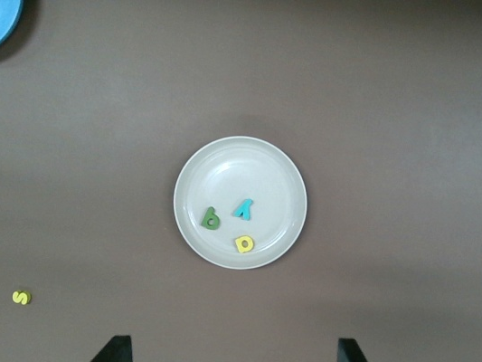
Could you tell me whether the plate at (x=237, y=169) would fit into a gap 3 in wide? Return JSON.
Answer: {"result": false}
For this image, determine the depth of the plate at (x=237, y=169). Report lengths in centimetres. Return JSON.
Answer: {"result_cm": 53.2}
